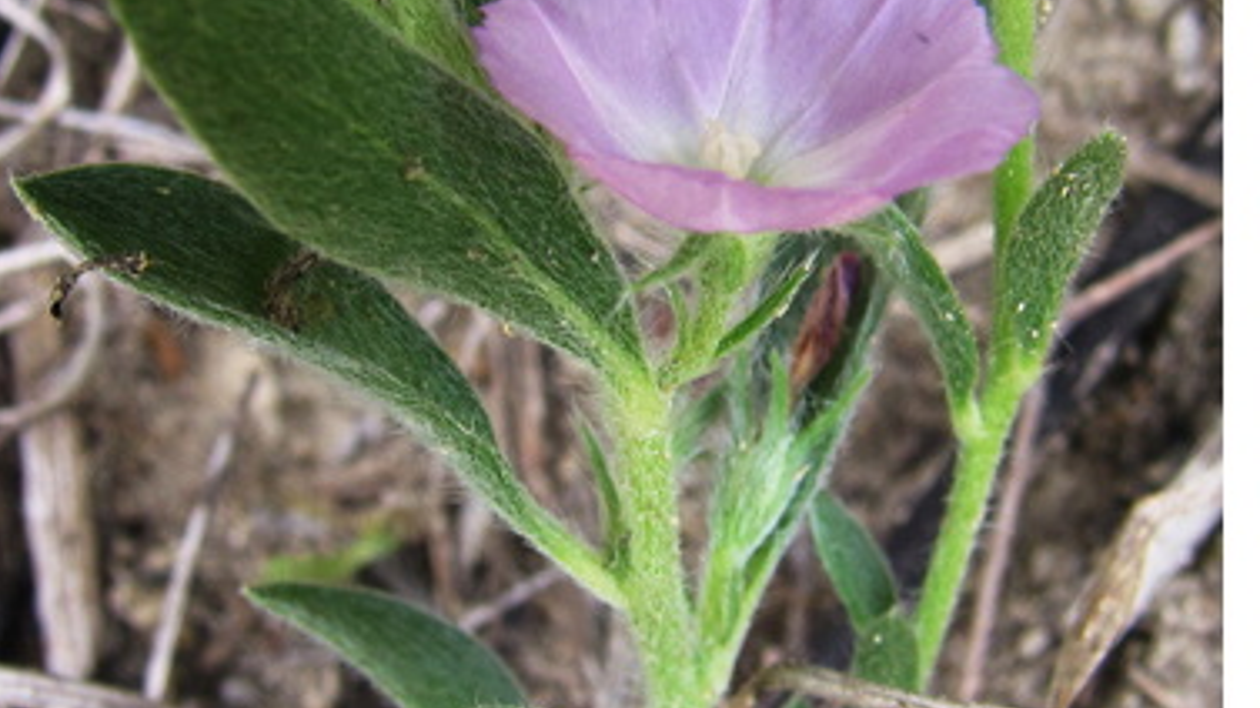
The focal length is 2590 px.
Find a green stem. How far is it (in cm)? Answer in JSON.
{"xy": [660, 599], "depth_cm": 8.9}
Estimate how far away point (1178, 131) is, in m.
0.13
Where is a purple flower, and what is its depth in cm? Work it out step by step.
Position in the image: (750, 68)
Edges: (482, 28), (1031, 101)
Apparent size = √((1031 - 482)² + (101 - 28)²) = 554 px
Physical size ≈ 1.8 cm
Distance = focal length × physical size / apparent size = 2590 × 1.8 / 554 = 8.4 cm
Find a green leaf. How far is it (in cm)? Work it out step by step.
Position in the image: (292, 318)
Edges: (58, 171), (613, 592)
Apparent size = √((613 - 58)² + (592 - 171)²) = 697 px
Physical size ≈ 2.3 cm
Distance = focal length × physical size / apparent size = 2590 × 2.3 / 697 = 8.5 cm
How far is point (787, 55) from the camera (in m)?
0.08
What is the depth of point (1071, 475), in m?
0.13
